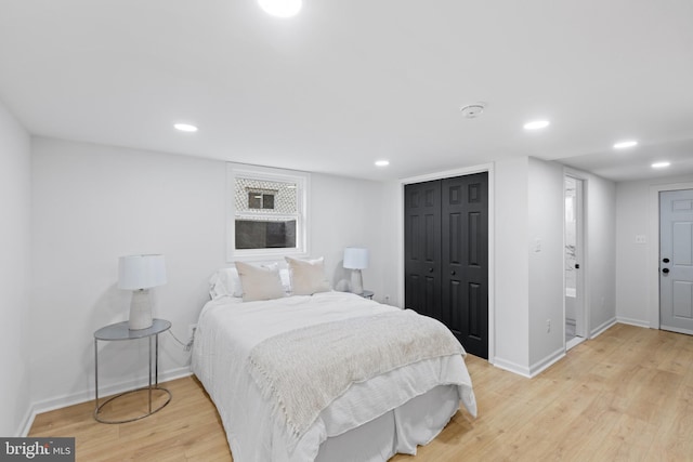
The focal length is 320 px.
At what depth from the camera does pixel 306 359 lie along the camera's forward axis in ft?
6.12

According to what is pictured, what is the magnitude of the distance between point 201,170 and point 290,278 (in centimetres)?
150

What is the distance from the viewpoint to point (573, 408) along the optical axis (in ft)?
8.64

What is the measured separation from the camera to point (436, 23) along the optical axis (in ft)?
3.86

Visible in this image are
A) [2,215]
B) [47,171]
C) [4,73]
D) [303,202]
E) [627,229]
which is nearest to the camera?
[4,73]

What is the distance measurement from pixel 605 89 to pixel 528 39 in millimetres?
797

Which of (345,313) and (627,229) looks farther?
(627,229)

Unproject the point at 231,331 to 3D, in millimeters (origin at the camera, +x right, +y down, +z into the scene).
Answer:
(-880, 768, 2414)

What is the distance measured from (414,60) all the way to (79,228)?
3.01 metres

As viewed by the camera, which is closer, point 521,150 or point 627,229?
point 521,150

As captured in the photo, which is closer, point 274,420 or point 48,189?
point 274,420

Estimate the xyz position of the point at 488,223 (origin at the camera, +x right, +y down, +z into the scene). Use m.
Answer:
(1.61, -0.09, 3.57)

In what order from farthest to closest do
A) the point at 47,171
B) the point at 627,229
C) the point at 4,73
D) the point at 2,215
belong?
1. the point at 627,229
2. the point at 47,171
3. the point at 2,215
4. the point at 4,73

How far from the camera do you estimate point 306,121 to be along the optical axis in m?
2.24

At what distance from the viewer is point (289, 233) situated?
4.07m

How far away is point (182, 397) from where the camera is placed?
2.82 meters

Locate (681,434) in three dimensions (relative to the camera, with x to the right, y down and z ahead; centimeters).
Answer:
(243, 148, 229)

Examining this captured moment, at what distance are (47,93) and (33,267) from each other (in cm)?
156

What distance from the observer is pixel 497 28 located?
1.21 metres

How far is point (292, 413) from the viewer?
1.64 metres

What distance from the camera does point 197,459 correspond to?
206cm

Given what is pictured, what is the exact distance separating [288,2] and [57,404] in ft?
11.5

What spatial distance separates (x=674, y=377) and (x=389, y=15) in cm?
434
